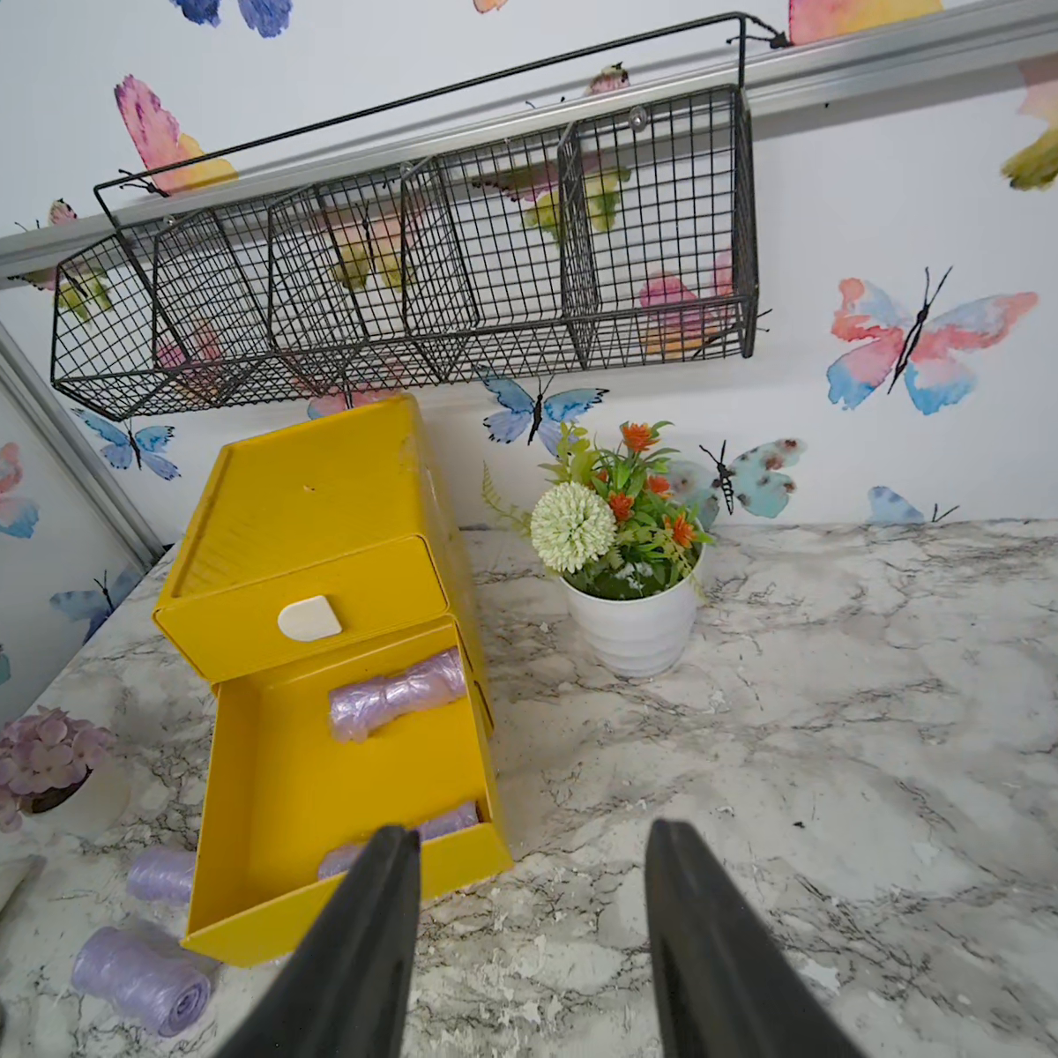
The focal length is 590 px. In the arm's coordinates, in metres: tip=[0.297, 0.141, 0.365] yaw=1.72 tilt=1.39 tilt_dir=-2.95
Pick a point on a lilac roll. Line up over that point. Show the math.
Lilac roll: at (368, 703)
Where the gripper would land: below the picture
Error right in the picture ≈ -0.164 m
Error up in the picture ≈ 0.229 m
Picture right, in the arm's axes = (cos(yaw), sin(yaw)) = (cos(1.72), sin(1.72)) = (-0.149, 0.989)
Picture up, in the arm's axes = (-sin(yaw), cos(yaw)) = (-0.989, -0.149)
Move = error right × picture right + error up × picture up = -0.164 × (-0.149, 0.989) + 0.229 × (-0.989, -0.149) = (-0.202, -0.196) m
Goal = tip + move = (0.297, 0.141) + (-0.202, -0.196) = (0.095, -0.055) m
Distance to move = √((-0.202)² + (-0.196)²) = 0.281 m
Lined up already (within 0.02 m)? 0.281 ≥ 0.02, so no
